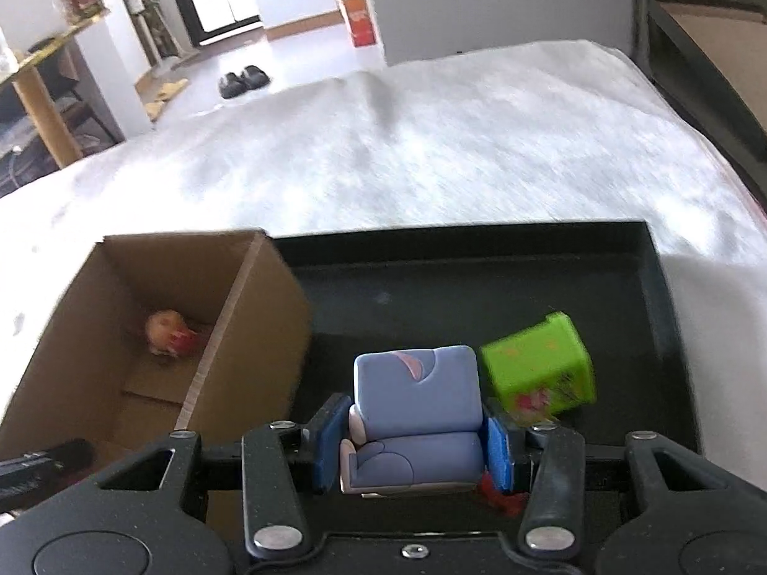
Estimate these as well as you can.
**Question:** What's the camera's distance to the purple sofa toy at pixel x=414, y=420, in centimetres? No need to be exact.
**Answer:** 12 centimetres

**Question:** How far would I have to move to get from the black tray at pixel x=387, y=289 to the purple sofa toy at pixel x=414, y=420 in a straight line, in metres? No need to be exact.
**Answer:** 0.21 metres

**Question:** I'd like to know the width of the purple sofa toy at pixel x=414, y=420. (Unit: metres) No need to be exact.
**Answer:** 0.04 metres

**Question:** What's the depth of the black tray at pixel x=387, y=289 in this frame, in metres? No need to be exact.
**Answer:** 0.32 metres

